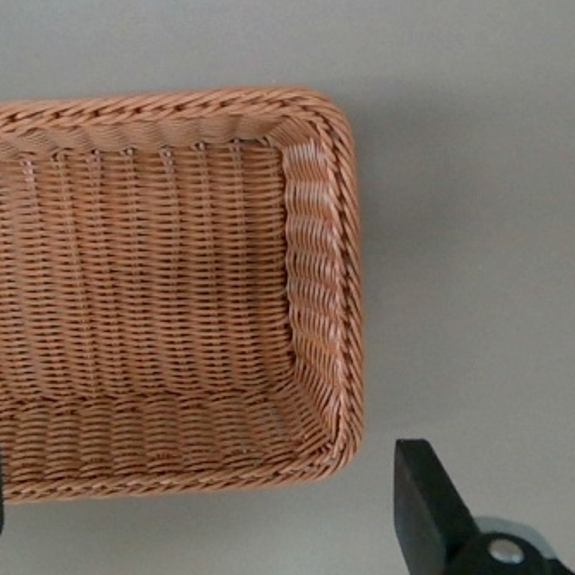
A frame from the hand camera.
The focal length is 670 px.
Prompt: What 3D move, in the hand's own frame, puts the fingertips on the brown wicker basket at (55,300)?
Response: 10.9 cm to the left; 2.4 cm down; 26.3 cm forward.

